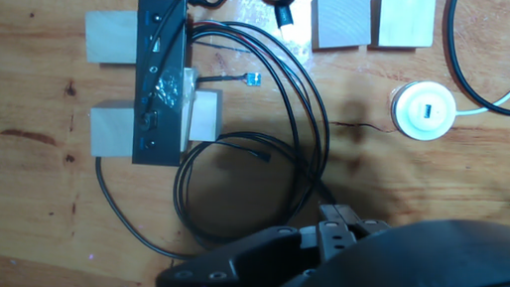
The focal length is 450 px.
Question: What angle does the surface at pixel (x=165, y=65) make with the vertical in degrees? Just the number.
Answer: 86

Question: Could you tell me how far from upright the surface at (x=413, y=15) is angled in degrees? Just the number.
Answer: 88

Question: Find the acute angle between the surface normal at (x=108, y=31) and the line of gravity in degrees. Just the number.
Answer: 2

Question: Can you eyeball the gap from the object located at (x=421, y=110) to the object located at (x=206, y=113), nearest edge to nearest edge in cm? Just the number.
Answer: 17.3

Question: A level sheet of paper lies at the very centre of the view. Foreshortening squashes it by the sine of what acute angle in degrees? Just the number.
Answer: 79

